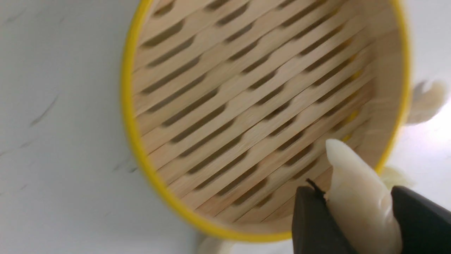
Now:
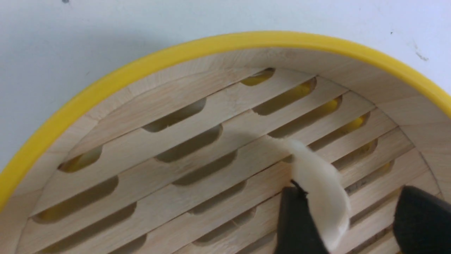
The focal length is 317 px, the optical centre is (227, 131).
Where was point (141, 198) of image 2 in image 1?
[198, 32]
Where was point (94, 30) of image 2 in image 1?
out of view
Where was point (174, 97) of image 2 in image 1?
out of view
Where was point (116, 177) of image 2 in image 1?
[182, 21]
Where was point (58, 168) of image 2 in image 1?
[153, 13]
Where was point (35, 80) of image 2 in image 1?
out of view
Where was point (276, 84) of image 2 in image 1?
out of view
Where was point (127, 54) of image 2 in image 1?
out of view
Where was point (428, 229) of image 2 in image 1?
on the gripper
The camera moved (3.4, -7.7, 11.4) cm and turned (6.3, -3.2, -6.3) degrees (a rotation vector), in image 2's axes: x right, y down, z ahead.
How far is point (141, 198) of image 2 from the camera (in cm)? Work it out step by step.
Match in image 1: (198, 32)
Lens distortion: small
With the camera's turn undone = (198, 32) rotated by (-6.3, 3.2, 6.3) degrees = (225, 68)
Shift in y = 68 - 198 = -130 px
Pixels from centre = 68 - 131 = -63 px
Depth = (focal length · move down - pixels from centre · move ahead) / shift = (317 · (-7.7) - (-63) · 11.4) / (-130) = (-2440.9 - (-718.2)) / (-130) = -1722.7 / (-130) = 13.3 cm
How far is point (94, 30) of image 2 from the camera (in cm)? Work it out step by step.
Match in image 1: out of view, so can't triangulate
Estimated depth ≈ 17.1 cm
